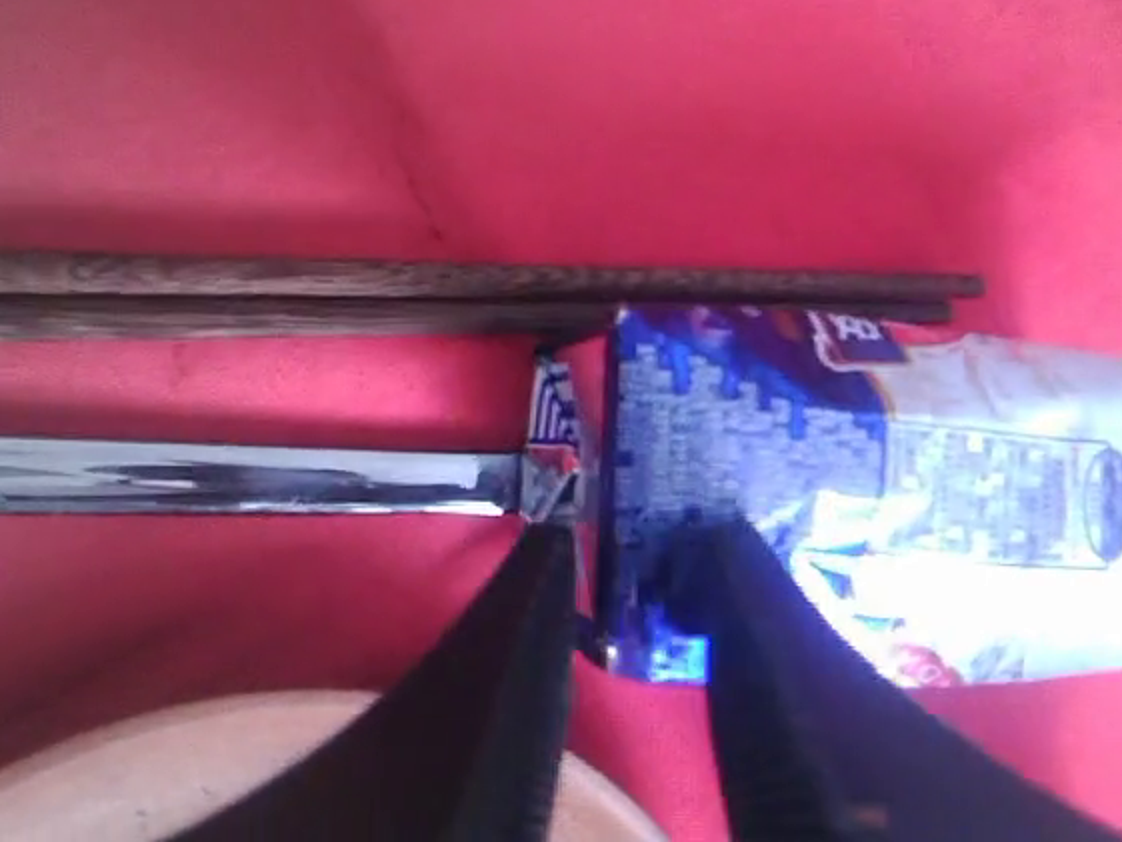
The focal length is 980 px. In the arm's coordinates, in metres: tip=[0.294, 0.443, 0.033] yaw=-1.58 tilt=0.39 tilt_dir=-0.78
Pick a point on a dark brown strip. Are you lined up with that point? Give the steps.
Dark brown strip: at (29, 273)
Where the gripper would land: (648, 600)
Error right in the image ≈ -0.076 m
Error up in the image ≈ 0.037 m
Image right, in the arm's axes = (cos(yaw), sin(yaw)) = (cos(-1.58), sin(-1.58)) = (-0.009, -1.000)
Image up, in the arm's axes = (-sin(yaw), cos(yaw)) = (1.000, -0.009)
Move = error right × image right + error up × image up = -0.076 × (-0.009, -1.000) + 0.037 × (1.000, -0.009) = (0.038, 0.076) m
New position = tip + move = (0.294, 0.443) + (0.038, 0.076) = (0.332, 0.519) m
Length of the move = √(0.038² + 0.076²) = 0.085 m
Lined up (within 0.02 m)? 0.085 ≥ 0.02, so no
